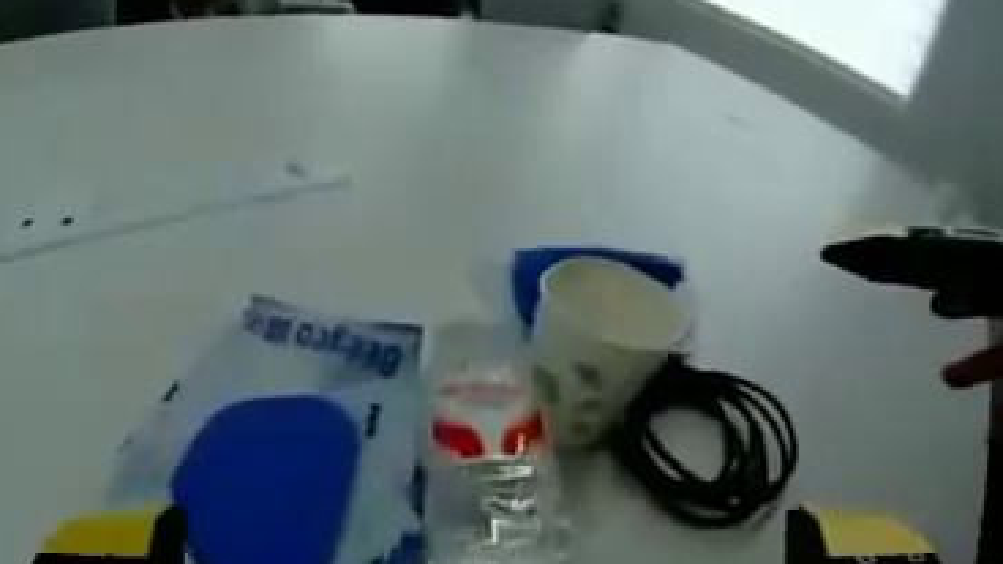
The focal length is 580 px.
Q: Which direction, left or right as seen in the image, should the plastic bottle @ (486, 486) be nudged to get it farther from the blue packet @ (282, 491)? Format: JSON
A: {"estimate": "right"}
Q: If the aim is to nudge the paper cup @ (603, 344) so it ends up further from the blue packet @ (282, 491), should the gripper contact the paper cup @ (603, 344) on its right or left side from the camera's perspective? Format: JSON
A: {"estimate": "left"}
